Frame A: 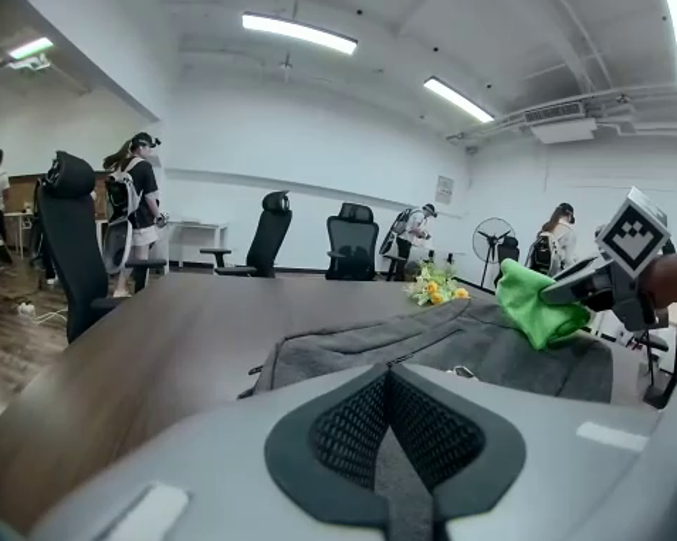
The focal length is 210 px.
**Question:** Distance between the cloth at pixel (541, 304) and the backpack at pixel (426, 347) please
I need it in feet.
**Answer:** 0.6 ft

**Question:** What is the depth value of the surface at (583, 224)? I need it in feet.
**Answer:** 5.9 ft

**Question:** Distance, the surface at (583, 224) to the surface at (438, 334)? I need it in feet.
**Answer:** 12.0 ft

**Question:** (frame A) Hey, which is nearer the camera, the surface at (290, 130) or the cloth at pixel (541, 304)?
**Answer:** The cloth at pixel (541, 304)

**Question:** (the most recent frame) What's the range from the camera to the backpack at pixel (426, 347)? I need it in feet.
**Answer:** 1.0 ft

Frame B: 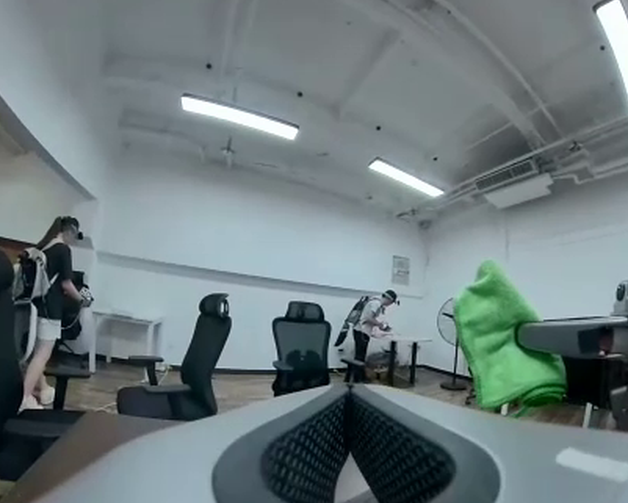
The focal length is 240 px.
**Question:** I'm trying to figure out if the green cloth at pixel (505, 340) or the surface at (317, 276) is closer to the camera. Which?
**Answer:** The green cloth at pixel (505, 340)

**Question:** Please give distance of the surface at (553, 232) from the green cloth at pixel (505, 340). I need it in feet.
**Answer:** 12.4 ft

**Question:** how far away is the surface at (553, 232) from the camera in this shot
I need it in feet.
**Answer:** 7.6 ft

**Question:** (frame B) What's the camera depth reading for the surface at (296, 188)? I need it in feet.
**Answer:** 12.4 ft

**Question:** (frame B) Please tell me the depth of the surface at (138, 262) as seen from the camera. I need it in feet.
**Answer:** 9.4 ft

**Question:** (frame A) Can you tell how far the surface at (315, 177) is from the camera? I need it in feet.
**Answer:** 10.5 ft

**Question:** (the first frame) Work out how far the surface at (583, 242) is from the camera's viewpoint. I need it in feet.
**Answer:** 5.9 ft

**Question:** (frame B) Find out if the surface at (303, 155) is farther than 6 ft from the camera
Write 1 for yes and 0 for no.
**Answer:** 1

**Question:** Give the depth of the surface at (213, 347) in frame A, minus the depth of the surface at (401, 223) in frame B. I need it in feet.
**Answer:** -13.7 ft

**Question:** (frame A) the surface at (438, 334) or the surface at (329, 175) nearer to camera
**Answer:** The surface at (438, 334)

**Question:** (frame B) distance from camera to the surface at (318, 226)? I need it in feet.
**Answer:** 12.5 ft

